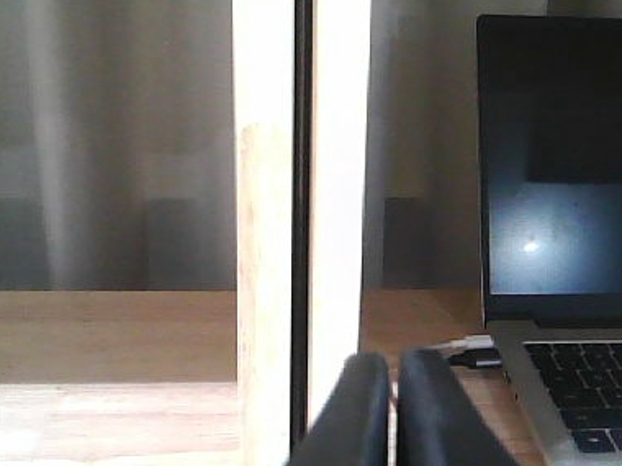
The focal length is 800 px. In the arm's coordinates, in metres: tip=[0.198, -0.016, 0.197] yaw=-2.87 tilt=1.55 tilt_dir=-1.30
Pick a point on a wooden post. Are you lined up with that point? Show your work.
Wooden post: pixel (265, 208)
Spot straight below the gripper: (391, 404)
Error right in the picture: about -0.037 m
Error up in the picture: about 0.140 m
Picture right, in the arm's axes = (cos(yaw), sin(yaw)) = (cos(-2.87), sin(-2.87)) = (-0.963, -0.268)
Picture up, in the arm's axes = (-sin(yaw), cos(yaw)) = (0.268, -0.963)
Move = error right * picture right + error up * picture up = -0.037 * (-0.963, -0.268) + 0.140 * (0.268, -0.963) = (0.073, -0.125) m
Goal = tip + move = (0.198, -0.016) + (0.073, -0.125) = (0.271, -0.141) m
Distance to move = sqrt(0.073^2 + (-0.125)^2) = 0.145 m
Lined up (within 0.02 m)? 0.145 >= 0.02, so no
